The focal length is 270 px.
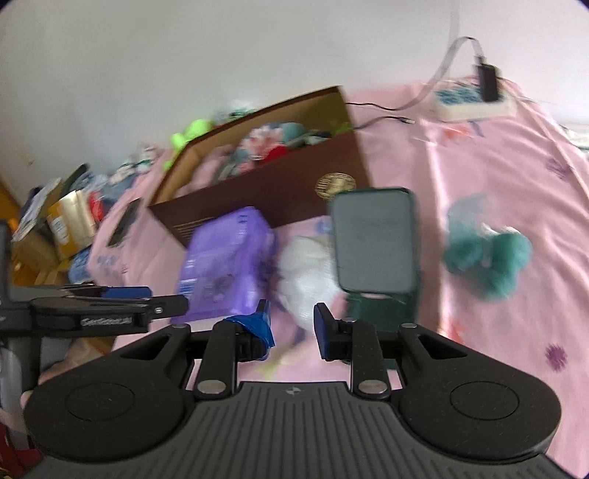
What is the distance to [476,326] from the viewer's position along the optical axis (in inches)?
7.80

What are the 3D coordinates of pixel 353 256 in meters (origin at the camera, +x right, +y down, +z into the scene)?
(0.046, 0.013, 0.209)

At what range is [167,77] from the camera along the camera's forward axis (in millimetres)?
647

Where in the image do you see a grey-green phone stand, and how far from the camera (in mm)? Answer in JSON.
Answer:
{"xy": [375, 250], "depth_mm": 199}

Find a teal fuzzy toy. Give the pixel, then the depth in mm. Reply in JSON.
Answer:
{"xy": [486, 254], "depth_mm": 206}

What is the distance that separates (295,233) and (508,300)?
0.274 metres

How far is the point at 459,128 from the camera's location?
0.383m

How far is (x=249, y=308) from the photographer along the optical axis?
0.264 m

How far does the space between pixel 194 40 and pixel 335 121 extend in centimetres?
47.5

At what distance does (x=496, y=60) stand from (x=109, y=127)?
127.2 centimetres

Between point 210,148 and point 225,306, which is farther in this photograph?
point 210,148

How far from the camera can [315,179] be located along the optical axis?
0.321 meters

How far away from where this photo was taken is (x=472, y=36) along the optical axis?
0.405 metres

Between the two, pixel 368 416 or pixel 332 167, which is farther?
pixel 332 167

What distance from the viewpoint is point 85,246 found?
70.2 cm

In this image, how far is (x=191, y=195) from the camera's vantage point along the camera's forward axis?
0.331 meters

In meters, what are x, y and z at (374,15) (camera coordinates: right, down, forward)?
(0.182, -0.508, 0.447)

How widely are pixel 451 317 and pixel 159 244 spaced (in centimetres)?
53.0

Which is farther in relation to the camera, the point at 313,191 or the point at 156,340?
the point at 313,191
